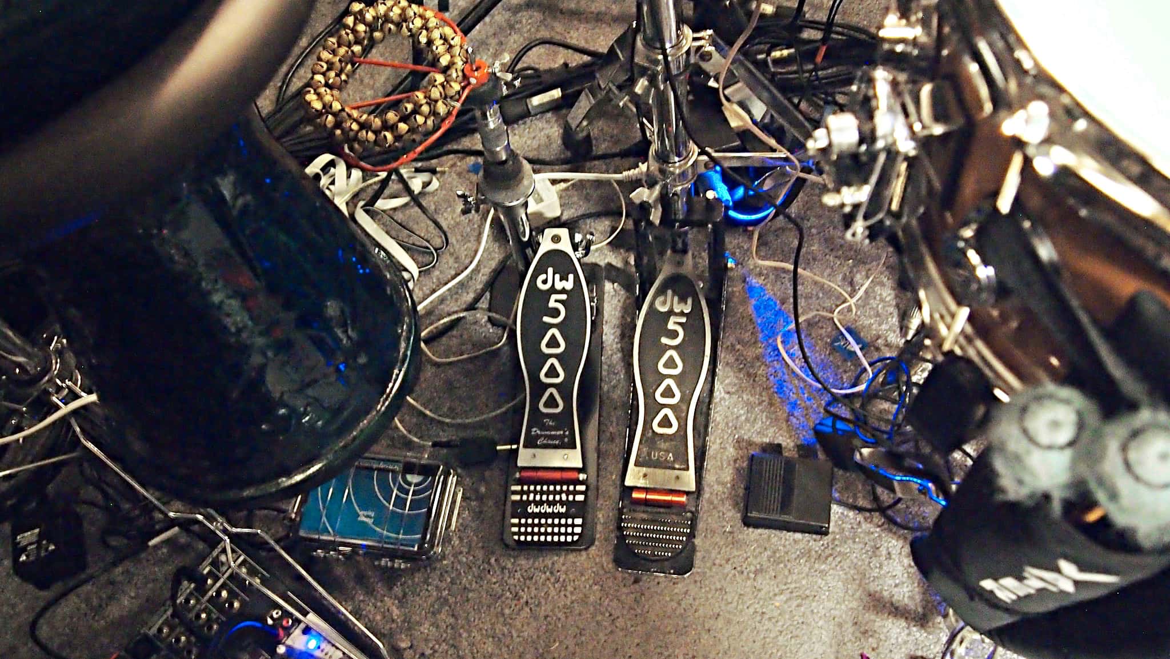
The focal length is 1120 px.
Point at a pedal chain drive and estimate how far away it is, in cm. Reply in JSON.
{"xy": [551, 404], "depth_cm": 102.0}
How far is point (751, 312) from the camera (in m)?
1.070
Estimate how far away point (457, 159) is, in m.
1.166
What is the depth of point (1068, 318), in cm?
61.4
